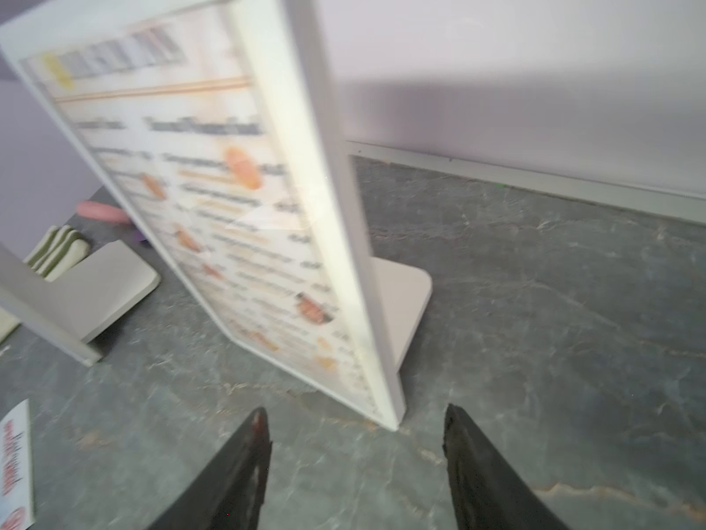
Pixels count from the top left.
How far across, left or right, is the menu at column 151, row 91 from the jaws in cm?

6.8 left

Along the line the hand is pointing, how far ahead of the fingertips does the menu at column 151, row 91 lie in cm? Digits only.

4.6

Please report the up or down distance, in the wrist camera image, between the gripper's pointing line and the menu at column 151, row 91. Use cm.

9.0 up

